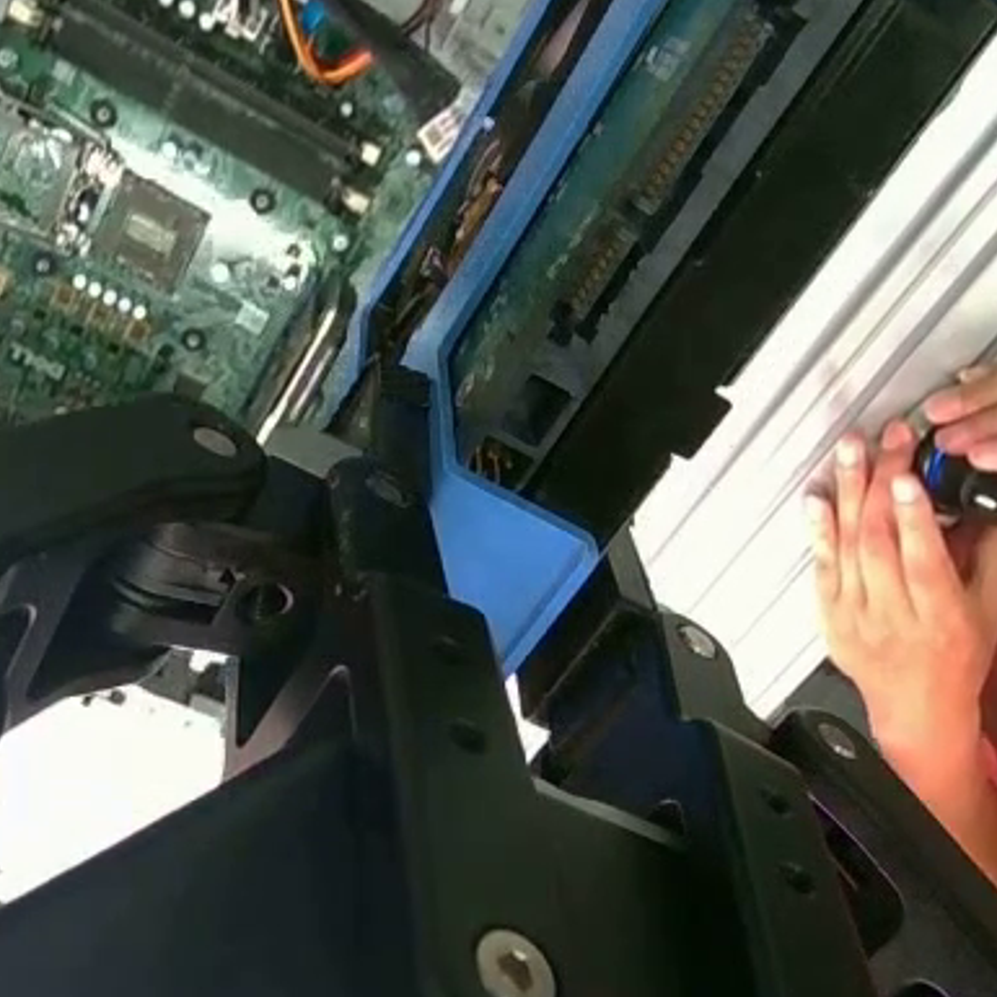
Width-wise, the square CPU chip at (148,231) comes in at 4.1 cm.
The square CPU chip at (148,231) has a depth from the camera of 46.4 cm.
